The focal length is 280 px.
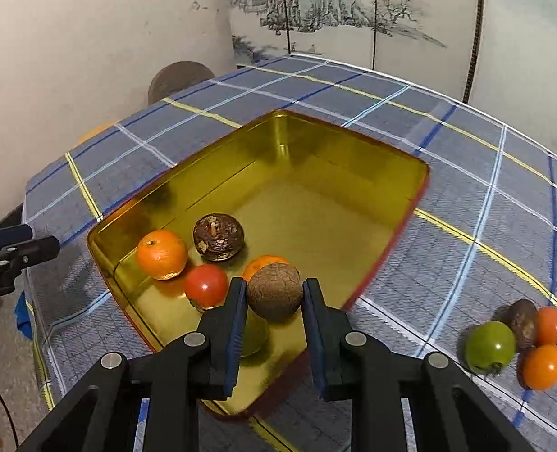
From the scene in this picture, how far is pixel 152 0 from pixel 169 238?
165.7 centimetres

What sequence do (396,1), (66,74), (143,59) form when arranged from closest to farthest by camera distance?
1. (396,1)
2. (66,74)
3. (143,59)

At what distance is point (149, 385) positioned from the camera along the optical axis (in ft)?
0.201

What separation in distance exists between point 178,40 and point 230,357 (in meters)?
1.787

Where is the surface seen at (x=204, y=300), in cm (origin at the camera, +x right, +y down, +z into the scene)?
(-4.8, 4.9, 17.2)

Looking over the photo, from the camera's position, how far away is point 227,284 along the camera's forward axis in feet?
0.595

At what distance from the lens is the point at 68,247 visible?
0.236 meters

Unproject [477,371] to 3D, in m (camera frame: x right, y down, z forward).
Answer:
(0.136, 0.101, 0.134)

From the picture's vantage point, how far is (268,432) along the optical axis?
13.1cm

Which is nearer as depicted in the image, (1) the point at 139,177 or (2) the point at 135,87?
(1) the point at 139,177

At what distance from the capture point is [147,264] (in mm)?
187

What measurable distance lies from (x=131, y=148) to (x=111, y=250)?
0.220 metres

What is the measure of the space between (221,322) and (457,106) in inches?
20.89

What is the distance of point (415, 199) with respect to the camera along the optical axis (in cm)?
18.0

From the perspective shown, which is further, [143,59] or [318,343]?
[143,59]

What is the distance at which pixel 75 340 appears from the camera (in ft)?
0.543

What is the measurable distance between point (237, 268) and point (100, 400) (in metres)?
0.165

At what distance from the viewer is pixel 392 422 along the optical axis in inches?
1.76

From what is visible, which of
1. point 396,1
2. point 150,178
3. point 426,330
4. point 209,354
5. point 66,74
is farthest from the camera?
point 66,74

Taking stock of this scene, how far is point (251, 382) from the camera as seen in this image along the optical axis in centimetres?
15.3

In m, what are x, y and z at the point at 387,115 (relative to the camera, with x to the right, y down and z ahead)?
(0.163, -0.163, 0.367)

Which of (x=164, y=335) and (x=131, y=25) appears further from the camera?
(x=131, y=25)

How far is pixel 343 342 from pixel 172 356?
49mm
